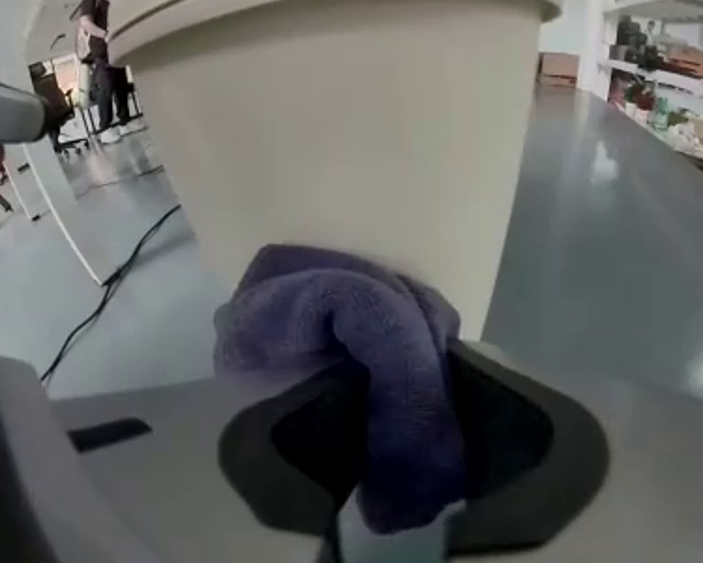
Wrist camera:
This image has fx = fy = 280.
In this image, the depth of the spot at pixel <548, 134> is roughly 889 mm.
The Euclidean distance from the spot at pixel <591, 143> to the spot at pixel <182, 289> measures 1402 mm.
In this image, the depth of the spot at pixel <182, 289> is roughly 549 mm.
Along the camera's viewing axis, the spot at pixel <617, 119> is 941 mm out.
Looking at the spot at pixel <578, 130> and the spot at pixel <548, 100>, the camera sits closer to the spot at pixel <578, 130>.
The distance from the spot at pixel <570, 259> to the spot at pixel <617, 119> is 1410 mm.
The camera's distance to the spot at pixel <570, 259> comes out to 438 mm.
